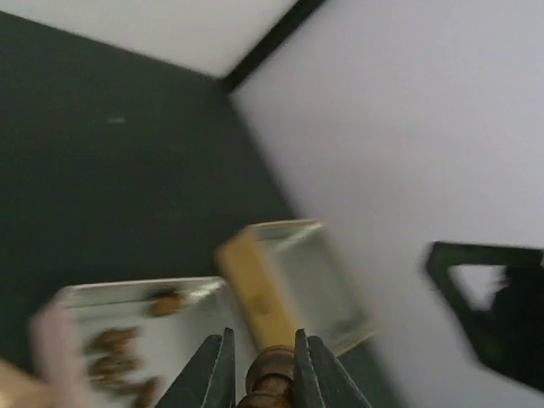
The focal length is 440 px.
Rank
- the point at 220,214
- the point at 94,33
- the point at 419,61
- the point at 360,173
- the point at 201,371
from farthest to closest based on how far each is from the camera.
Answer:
the point at 360,173 > the point at 419,61 > the point at 94,33 > the point at 220,214 > the point at 201,371

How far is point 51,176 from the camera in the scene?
434mm

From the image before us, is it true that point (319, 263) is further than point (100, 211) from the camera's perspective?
Yes

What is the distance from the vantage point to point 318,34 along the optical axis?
803 mm

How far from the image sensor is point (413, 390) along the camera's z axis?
712 millimetres

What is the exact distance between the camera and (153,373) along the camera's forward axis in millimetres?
394

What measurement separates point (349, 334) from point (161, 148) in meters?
0.37

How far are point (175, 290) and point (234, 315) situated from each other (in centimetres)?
10.1

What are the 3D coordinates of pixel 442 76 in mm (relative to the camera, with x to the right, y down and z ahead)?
(262, -197, 685)

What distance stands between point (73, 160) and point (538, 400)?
2.249 ft

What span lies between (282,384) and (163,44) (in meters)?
0.75

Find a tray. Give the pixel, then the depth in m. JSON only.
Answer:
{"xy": [297, 276], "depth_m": 0.657}

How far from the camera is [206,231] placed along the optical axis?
562 millimetres

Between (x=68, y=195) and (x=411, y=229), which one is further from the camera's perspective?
(x=411, y=229)

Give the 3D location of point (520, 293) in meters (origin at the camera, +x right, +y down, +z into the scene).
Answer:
(0.118, 0.043, 0.211)

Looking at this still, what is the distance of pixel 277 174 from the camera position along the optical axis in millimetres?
790

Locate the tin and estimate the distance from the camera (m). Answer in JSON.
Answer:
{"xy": [192, 310], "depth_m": 0.467}

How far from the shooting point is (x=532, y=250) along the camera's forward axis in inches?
8.28

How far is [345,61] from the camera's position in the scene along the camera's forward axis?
773 mm
